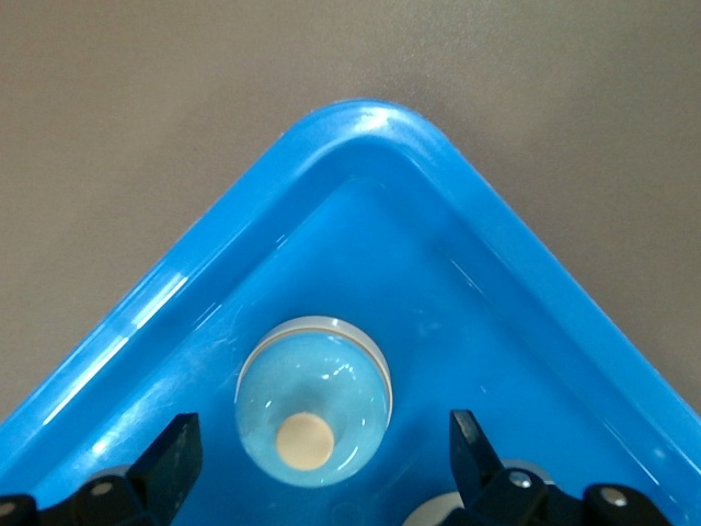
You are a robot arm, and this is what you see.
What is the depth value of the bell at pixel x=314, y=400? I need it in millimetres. 149
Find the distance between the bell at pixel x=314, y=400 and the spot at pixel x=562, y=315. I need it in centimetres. 9.3
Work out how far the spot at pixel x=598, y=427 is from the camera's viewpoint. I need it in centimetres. 18.5
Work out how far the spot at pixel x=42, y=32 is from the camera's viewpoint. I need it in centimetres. 16.9
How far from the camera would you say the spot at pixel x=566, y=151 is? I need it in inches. 6.8
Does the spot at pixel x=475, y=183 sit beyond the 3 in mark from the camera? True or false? True
